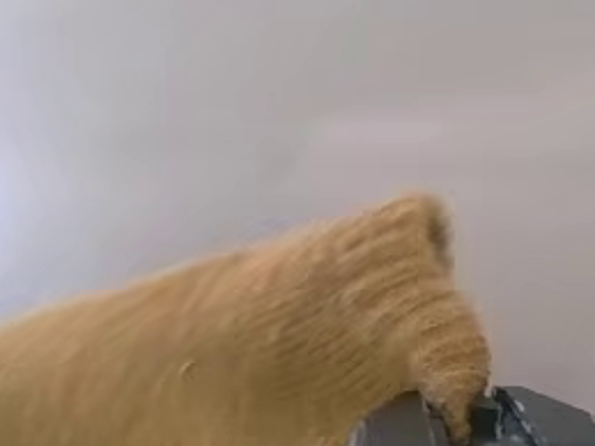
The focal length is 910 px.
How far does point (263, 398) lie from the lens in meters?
0.11

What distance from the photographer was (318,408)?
0.346 feet

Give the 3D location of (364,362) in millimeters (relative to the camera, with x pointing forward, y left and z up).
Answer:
(100, -8, -16)

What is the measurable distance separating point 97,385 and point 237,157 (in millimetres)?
262

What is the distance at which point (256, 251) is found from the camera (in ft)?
0.40

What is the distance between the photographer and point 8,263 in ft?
1.29

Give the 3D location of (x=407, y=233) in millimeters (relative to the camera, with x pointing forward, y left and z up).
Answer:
(100, -12, -1)

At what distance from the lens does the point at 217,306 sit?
116 mm

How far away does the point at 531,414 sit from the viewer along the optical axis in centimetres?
8.2

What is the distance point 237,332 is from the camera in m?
0.11

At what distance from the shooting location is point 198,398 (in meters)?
0.12

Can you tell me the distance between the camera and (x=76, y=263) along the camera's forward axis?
0.37 meters

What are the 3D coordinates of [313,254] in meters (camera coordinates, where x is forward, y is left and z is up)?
(0.108, -0.002, -0.004)

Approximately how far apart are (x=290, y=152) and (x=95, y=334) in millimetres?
243
